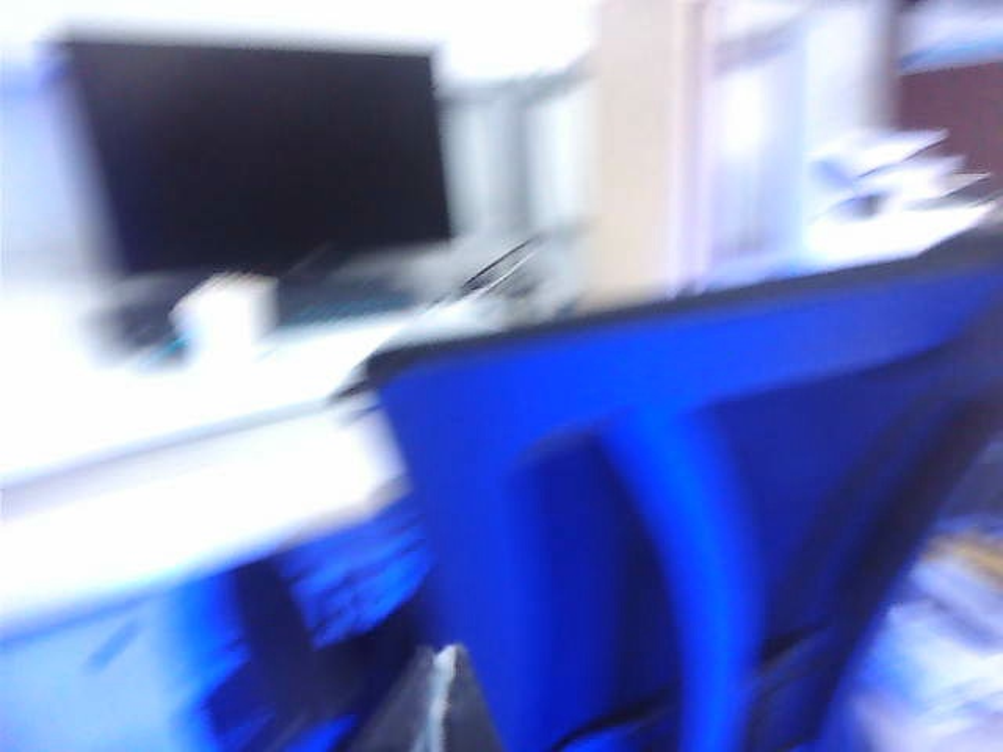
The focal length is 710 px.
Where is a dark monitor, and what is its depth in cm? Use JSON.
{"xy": [251, 149], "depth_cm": 99.9}
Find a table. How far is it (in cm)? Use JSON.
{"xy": [157, 503], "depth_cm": 65.2}
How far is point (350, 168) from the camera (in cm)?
108.1
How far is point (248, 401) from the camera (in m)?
0.766
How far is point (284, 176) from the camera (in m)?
1.035
